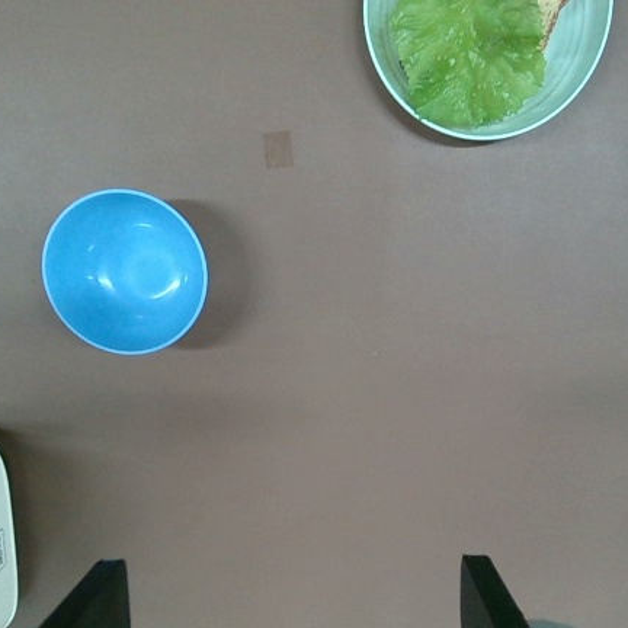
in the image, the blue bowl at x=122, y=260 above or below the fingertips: Above.
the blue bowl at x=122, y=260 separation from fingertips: 0.410 m.
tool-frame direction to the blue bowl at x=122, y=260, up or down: Up.
